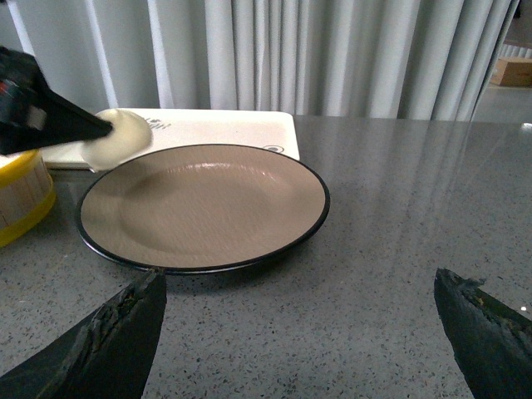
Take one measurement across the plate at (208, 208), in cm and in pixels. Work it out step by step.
True span ≈ 21.0 cm
Opposite edges: (76, 217), (329, 199)
Span in pixels = √((329 − 76)² + (217 − 199)²) = 254 px
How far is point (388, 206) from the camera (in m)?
0.385
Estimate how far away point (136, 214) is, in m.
0.303
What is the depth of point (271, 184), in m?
0.355
